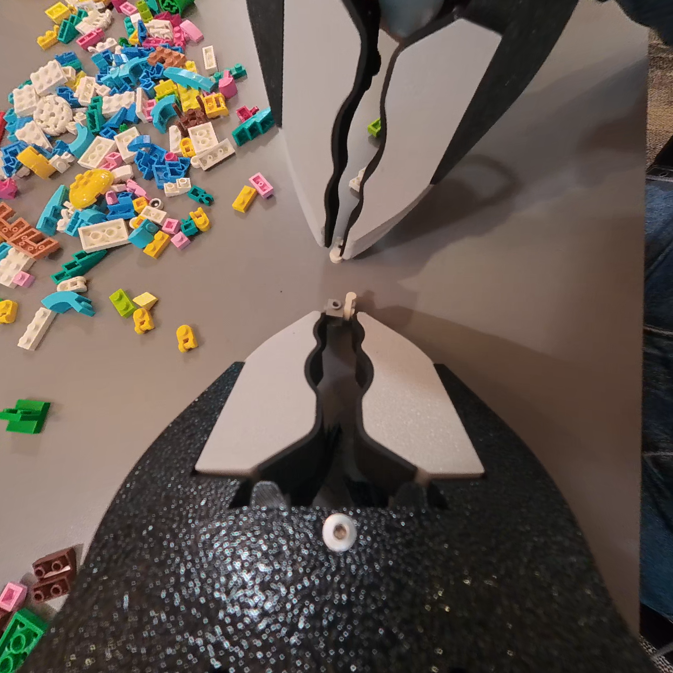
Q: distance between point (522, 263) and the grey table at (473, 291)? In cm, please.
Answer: approximately 3.0 centimetres
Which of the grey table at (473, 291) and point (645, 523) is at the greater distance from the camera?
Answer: point (645, 523)
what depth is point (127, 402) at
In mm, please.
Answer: approximately 146 millimetres
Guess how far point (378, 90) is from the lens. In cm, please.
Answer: approximately 19.0 centimetres
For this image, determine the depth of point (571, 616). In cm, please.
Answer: approximately 4.1 centimetres
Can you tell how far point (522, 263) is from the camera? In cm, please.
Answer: approximately 14.7 centimetres
